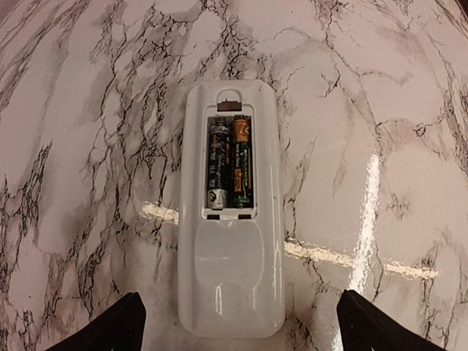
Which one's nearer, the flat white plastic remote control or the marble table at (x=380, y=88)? The flat white plastic remote control
